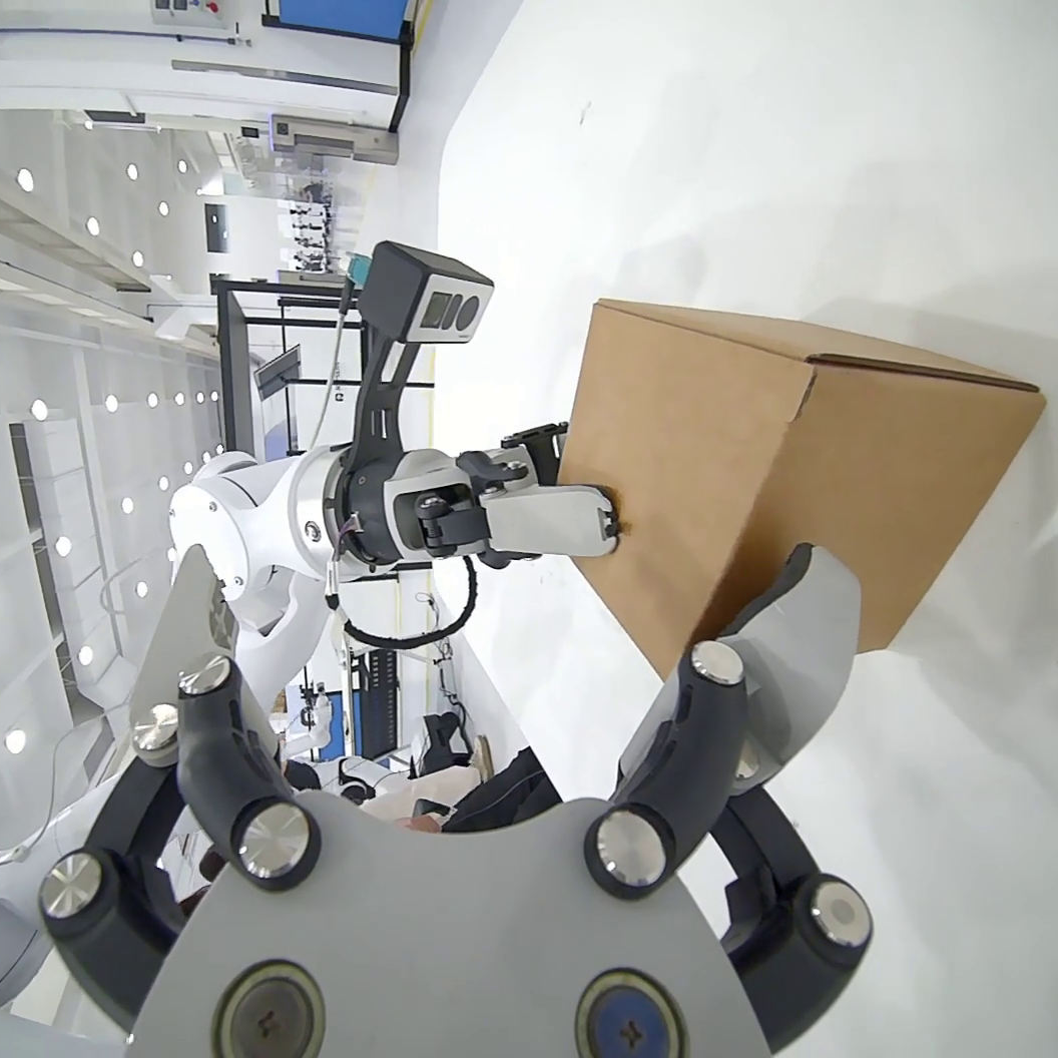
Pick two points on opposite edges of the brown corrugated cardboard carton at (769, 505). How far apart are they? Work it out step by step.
Actual span ≈ 11.2 cm
Endpoints: (563, 461), (956, 545)
Apparent span = √((956 − 563)² + (545 − 461)²) = 402 px
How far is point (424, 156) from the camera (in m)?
2.688
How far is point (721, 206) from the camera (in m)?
0.189
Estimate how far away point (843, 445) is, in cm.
9.3
